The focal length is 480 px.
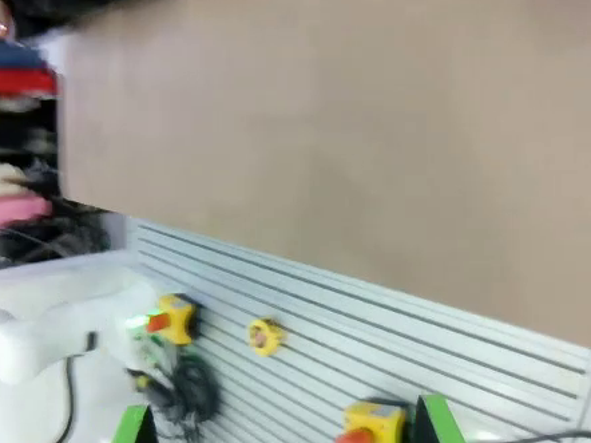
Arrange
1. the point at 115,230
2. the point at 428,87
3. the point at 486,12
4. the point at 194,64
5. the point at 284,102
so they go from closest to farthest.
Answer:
the point at 486,12, the point at 428,87, the point at 284,102, the point at 194,64, the point at 115,230

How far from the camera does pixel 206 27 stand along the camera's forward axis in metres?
0.615

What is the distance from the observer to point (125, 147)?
80.3cm

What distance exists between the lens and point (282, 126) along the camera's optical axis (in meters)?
0.536

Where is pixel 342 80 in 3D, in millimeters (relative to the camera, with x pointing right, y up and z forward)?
(48, 141, 472)

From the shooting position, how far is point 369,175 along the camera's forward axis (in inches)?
18.22

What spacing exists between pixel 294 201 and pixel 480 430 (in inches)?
14.28

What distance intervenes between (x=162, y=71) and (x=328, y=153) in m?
0.349

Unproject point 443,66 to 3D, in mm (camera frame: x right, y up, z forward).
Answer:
(128, 136, 394)

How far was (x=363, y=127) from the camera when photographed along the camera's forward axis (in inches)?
18.21

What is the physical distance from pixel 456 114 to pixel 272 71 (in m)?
0.234

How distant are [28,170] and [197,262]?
128.1 centimetres

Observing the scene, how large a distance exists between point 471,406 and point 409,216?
0.917ft

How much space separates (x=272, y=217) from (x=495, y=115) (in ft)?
0.938

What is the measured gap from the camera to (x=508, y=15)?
0.345m

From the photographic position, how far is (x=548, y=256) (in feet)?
1.139

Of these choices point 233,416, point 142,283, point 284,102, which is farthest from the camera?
point 142,283

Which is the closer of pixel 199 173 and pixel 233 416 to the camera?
pixel 199 173

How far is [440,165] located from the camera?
0.408m

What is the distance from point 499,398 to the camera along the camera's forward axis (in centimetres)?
51.6

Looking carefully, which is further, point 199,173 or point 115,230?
point 115,230

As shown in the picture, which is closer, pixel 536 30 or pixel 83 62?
pixel 536 30

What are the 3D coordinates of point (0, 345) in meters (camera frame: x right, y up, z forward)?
(-0.542, -0.218, 0.753)
